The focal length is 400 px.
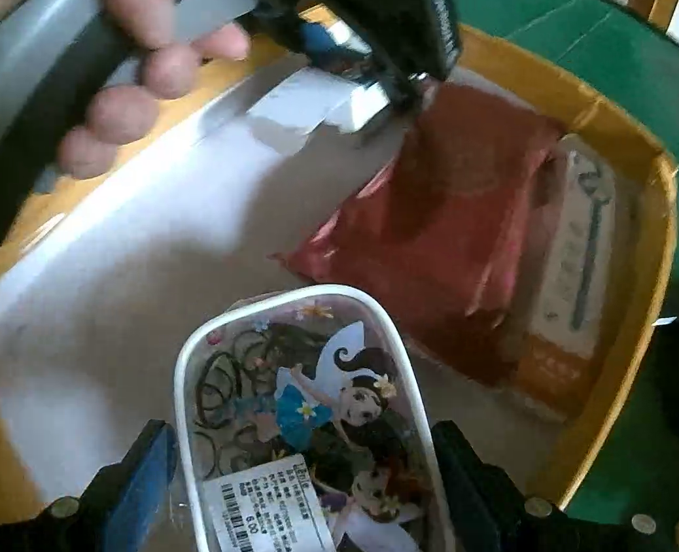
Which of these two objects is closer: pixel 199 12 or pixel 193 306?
pixel 199 12

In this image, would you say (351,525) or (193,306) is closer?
(351,525)

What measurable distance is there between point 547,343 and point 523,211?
5.1 centimetres

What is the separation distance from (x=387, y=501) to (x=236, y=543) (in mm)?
42

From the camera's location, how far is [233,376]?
11.0 cm

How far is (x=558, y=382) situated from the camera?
0.125 m

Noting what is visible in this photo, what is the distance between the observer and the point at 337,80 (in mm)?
168

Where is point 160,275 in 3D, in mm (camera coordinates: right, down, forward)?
(-76, -1, 159)

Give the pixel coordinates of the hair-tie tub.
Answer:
(312, 463)

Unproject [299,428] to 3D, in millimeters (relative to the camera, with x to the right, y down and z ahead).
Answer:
(-10, 40, 102)

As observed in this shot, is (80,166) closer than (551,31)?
Yes

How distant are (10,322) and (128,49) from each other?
153mm

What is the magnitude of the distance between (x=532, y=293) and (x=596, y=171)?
0.092 metres

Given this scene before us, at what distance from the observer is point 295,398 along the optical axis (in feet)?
0.345

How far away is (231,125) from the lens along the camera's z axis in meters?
0.203

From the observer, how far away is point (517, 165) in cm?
15.6

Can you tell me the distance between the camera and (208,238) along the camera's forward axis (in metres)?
0.168

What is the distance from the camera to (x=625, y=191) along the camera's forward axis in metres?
0.164
